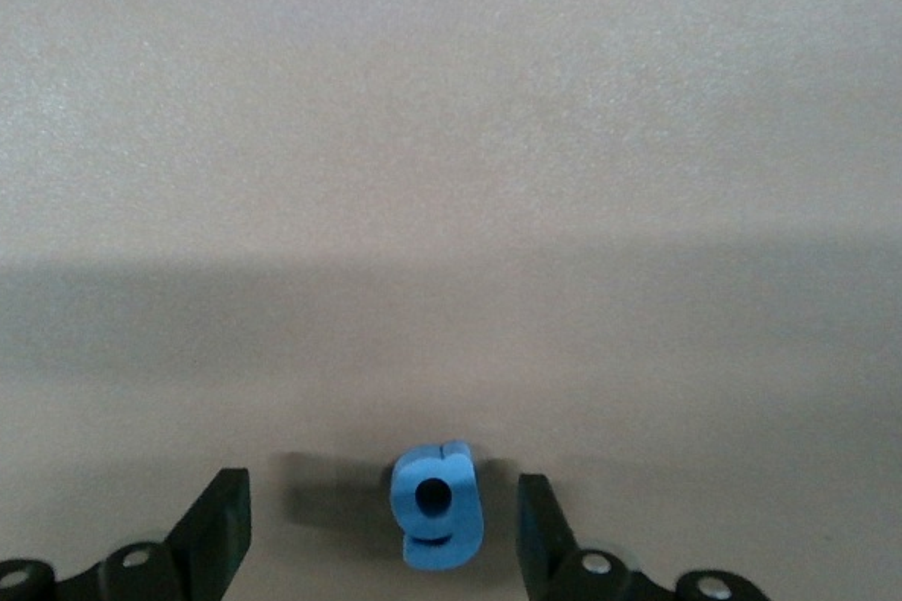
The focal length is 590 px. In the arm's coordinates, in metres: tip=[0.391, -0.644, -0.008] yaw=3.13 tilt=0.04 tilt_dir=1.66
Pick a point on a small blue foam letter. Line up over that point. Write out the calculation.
Small blue foam letter: pixel (437, 510)
Spot straight below the gripper: (383, 509)
Offset right in the picture ≈ 0.016 m
Offset up in the picture ≈ 0.002 m
Picture right, in the arm's axes = (cos(yaw), sin(yaw)) = (cos(3.13), sin(3.13)) = (-1.000, 0.012)
Picture up, in the arm's axes = (-sin(yaw), cos(yaw)) = (-0.012, -1.000)
Move = offset right × picture right + offset up × picture up = 0.016 × (-1.000, 0.012) + 0.002 × (-0.012, -1.000) = (-0.016, -0.002) m
Target = tip + move = (0.391, -0.644) + (-0.016, -0.002) = (0.375, -0.646) m
Length of the move = √((-0.016)² + (-0.002)²) = 0.016 m
Lined up already (within 0.02 m)? 0.016 < 0.02, so yes
